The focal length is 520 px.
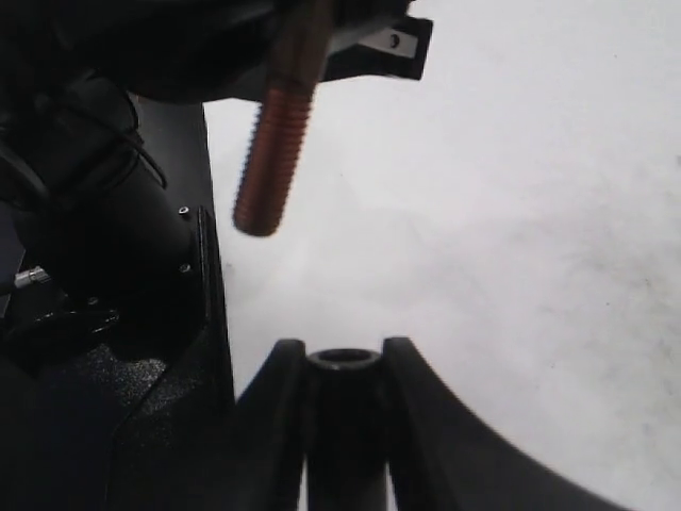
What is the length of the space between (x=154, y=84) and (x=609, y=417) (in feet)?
0.816

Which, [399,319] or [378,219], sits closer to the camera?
[399,319]

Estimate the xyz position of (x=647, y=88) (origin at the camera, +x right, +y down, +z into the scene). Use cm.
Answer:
(24.4, -11.5, 42.1)

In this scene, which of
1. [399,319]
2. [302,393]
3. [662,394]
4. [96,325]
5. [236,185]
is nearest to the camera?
[302,393]

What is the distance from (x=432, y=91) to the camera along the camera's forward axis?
0.500 meters

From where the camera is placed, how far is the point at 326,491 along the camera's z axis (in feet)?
0.347

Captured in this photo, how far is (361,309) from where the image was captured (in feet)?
1.111

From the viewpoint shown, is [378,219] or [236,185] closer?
[378,219]

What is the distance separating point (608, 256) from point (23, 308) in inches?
16.81

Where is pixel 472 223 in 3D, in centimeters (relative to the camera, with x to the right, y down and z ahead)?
(9.2, -0.7, 36.7)

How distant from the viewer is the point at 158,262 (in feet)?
1.257

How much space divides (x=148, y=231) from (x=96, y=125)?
0.268ft

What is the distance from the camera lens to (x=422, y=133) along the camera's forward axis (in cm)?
45.6

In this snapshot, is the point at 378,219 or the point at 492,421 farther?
the point at 378,219

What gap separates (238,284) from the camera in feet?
1.257

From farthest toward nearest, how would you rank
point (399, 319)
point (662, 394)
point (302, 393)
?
1. point (399, 319)
2. point (662, 394)
3. point (302, 393)

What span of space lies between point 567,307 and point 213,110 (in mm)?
433

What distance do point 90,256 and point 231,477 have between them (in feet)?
1.083

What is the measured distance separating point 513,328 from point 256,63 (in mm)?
230

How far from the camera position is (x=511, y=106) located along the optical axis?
1.480 ft

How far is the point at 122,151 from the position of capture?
0.348 m

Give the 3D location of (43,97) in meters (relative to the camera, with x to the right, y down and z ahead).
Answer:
(-0.166, -0.075, 0.294)

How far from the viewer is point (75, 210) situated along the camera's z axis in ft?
1.090
